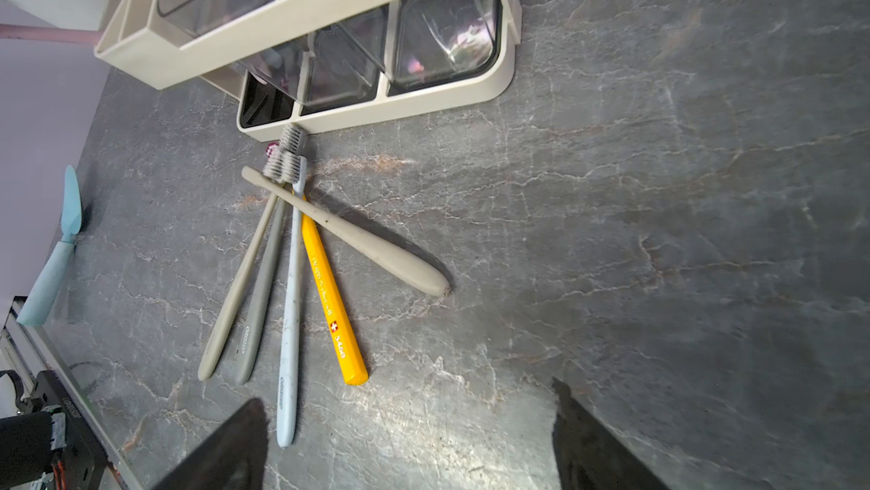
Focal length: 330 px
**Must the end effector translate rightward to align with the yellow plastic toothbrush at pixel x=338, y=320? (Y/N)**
N

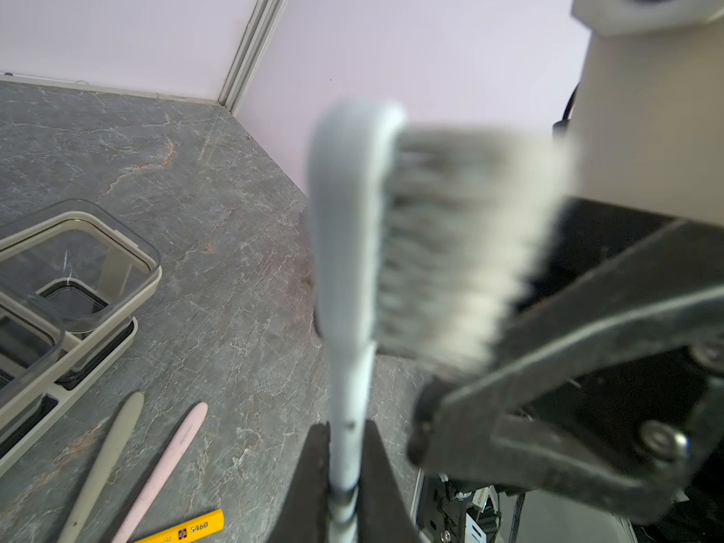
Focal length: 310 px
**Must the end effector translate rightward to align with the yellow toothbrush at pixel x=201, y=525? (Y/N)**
N

